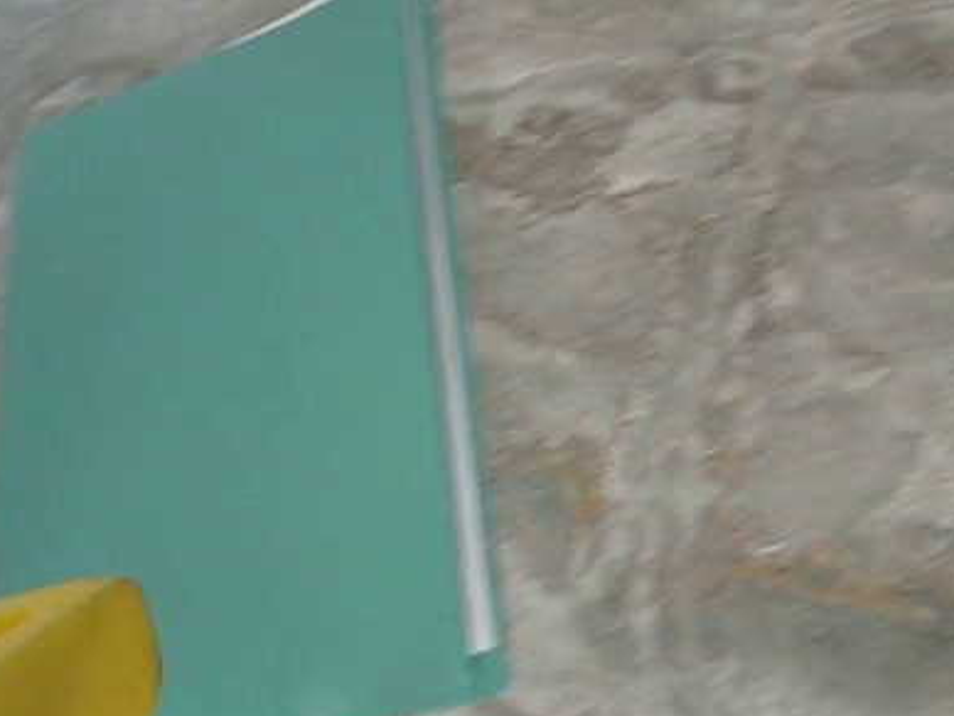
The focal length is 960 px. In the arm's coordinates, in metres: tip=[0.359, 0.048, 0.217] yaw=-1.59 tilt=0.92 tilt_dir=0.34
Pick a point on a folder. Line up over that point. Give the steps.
Folder: at (224, 377)
Where the gripper would land: (945, 637)
Gap right in the picture ≈ -0.276 m
Gap up in the picture ≈ 0.109 m
Picture right, in the arm's axes = (cos(yaw), sin(yaw)) = (cos(-1.59), sin(-1.59)) = (-0.019, -1.000)
Picture up, in the arm's axes = (-sin(yaw), cos(yaw)) = (1.000, -0.019)
Move = gap right × picture right + gap up × picture up = -0.276 × (-0.019, -1.000) + 0.109 × (1.000, -0.019) = (0.114, 0.274) m
Target = tip + move = (0.359, 0.048) + (0.114, 0.274) = (0.473, 0.322) m
Length of the move = √(0.114² + 0.274²) = 0.297 m
Lined up to begin with (within 0.02 m)? 0.297 ≥ 0.02, so no
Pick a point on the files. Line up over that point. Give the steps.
Files: at (333, 3)
Where the gripper would land: (945, 637)
Gap right in the picture ≈ -0.232 m
Gap up in the picture ≈ 0.280 m
Picture right, in the arm's axes = (cos(yaw), sin(yaw)) = (cos(-1.59), sin(-1.59)) = (-0.019, -1.000)
Picture up, in the arm's axes = (-sin(yaw), cos(yaw)) = (1.000, -0.019)
Move = gap right × picture right + gap up × picture up = -0.232 × (-0.019, -1.000) + 0.280 × (1.000, -0.019) = (0.284, 0.227) m
Target = tip + move = (0.359, 0.048) + (0.284, 0.227) = (0.643, 0.275) m
Length of the move = √(0.284² + 0.227²) = 0.364 m
Lined up to begin with (within 0.02 m)? 0.364 ≥ 0.02, so no
